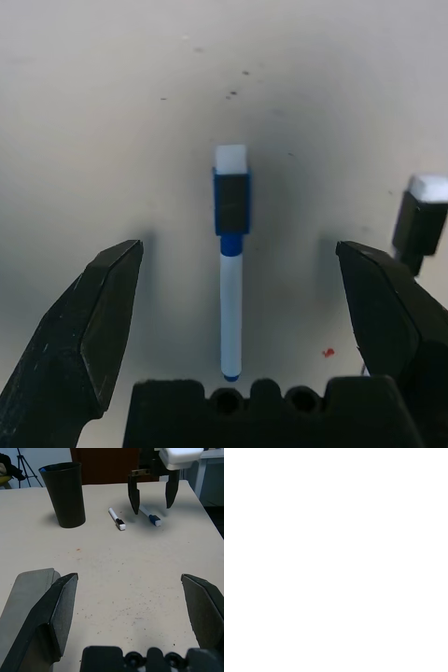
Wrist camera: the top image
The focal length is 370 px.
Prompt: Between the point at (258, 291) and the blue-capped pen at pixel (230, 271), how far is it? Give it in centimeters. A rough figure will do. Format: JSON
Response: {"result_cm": 2}

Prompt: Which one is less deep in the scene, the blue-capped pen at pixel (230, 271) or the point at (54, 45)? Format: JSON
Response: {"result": "point at (54, 45)"}

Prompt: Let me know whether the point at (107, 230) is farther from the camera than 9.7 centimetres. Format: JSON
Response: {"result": true}

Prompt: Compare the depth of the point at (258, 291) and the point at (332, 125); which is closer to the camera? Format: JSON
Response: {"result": "point at (332, 125)"}

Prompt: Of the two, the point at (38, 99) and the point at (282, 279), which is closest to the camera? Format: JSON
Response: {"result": "point at (38, 99)"}

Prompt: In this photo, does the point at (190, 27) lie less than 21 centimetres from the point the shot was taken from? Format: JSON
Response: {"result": true}

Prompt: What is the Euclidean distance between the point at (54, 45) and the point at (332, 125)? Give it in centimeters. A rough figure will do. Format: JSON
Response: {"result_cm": 10}

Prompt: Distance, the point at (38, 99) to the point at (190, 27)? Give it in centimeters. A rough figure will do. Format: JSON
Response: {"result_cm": 6}

